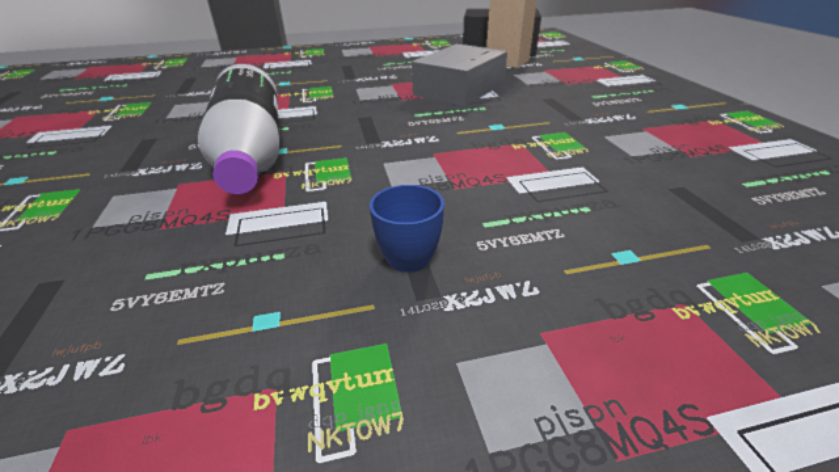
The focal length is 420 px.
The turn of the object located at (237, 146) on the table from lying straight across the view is 74 degrees.
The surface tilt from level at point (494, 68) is 90 degrees.
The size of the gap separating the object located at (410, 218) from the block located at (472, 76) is 10.6 inches.
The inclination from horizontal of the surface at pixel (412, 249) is 81 degrees.
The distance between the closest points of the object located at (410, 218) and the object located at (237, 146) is 4.3 inches.
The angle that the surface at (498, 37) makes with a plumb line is 0 degrees.
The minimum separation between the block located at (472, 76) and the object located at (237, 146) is 6.6 inches.
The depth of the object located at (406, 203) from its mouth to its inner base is 1.6 inches.
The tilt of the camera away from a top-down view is 53 degrees.
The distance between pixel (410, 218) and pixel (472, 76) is 11.3 inches.
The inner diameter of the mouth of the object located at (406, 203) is 1.6 inches.
